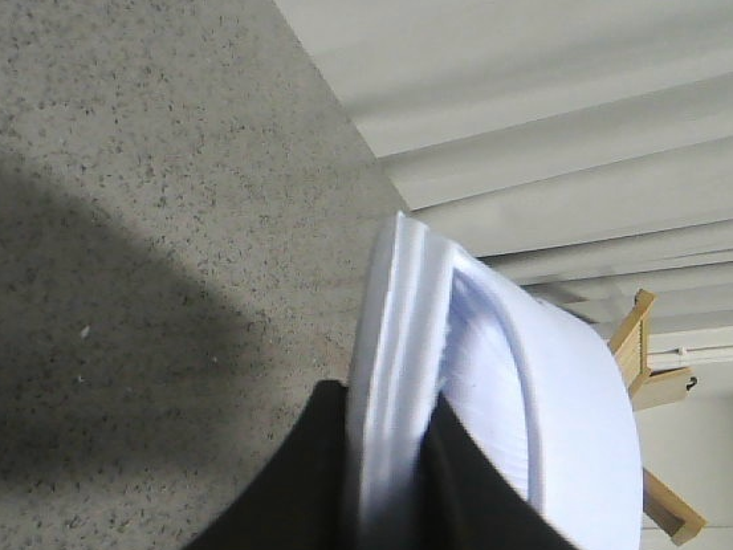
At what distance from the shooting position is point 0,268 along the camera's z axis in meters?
0.23

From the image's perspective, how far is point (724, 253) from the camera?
1.01 meters

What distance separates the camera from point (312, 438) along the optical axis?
9.2cm

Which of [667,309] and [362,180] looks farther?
[667,309]

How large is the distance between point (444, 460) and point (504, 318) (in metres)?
0.07

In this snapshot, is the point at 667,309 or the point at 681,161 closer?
the point at 681,161

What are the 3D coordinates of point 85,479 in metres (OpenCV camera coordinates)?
(-0.106, 0.077, 0.255)

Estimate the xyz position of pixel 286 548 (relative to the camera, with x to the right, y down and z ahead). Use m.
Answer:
(-0.008, 0.028, 0.068)

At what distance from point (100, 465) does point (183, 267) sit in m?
0.10

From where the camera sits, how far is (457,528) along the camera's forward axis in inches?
2.88

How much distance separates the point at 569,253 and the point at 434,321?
94.2cm

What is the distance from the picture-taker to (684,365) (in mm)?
1524

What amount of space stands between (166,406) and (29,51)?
0.525ft

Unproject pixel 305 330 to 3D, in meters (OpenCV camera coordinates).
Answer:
(-0.043, 0.039, 0.460)

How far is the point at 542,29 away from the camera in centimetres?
53.7

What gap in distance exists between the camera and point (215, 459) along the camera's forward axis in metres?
0.34

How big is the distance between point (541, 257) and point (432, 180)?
13.90 inches

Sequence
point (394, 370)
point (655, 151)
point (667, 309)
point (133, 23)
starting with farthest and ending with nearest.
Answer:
point (667, 309) > point (655, 151) > point (133, 23) > point (394, 370)

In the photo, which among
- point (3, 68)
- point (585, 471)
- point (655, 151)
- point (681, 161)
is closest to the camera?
point (585, 471)

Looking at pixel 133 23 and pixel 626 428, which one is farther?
pixel 133 23

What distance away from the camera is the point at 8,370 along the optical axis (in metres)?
0.23

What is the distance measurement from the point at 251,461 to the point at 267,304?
0.09m

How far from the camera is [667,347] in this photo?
1.43m
